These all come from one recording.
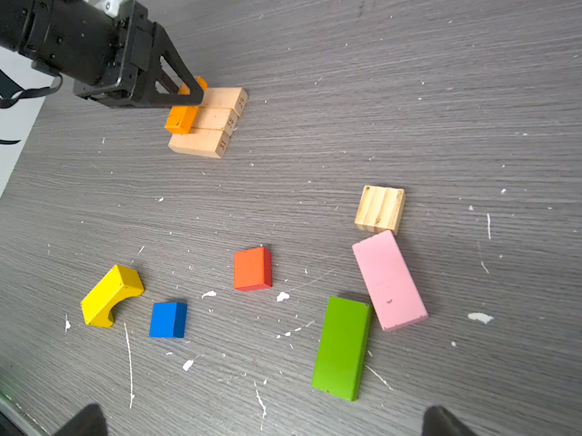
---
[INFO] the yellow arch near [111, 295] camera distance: 32.7 centimeters
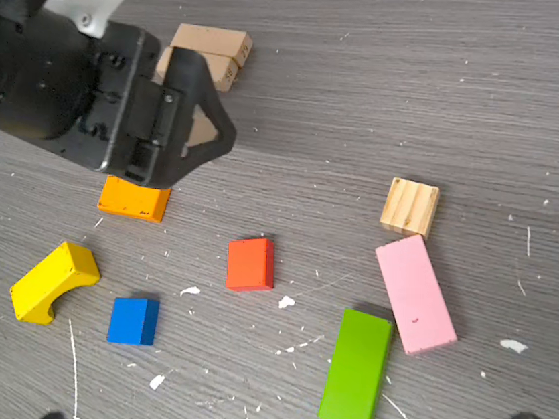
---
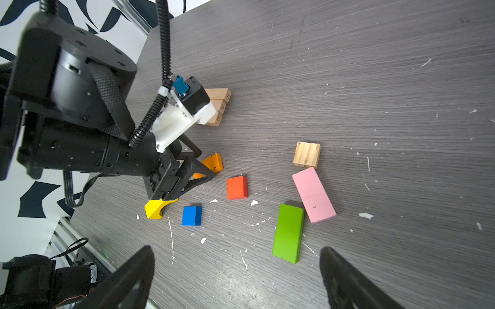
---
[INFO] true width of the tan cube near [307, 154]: 3.0 centimeters
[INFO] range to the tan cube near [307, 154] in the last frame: 23.0 centimeters
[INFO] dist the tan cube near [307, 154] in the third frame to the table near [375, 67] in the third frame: 14.8 centimeters
